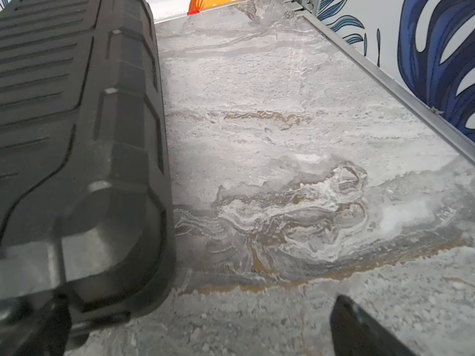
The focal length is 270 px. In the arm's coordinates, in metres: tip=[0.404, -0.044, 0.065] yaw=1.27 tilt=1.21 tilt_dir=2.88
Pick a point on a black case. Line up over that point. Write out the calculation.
Black case: pixel (0, 199)
Going straight down, the gripper lands at: (213, 346)
Gap right in the image ~ -0.080 m
Gap up in the image ~ 0.035 m
Image right, in the arm's axes = (cos(yaw), sin(yaw)) = (cos(1.27), sin(1.27)) = (0.296, 0.955)
Image up, in the arm's axes = (-sin(yaw), cos(yaw)) = (-0.955, 0.296)
Move = gap right * image right + gap up * image up = -0.080 * (0.296, 0.955) + 0.035 * (-0.955, 0.296) = (-0.057, -0.066) m
Target = tip + move = (0.404, -0.044) + (-0.057, -0.066) = (0.347, -0.110) m
Length of the move = sqrt((-0.057)**2 + (-0.066)**2) = 0.087 m
Lined up to begin with (within 0.02 m)? 0.087 >= 0.02, so no
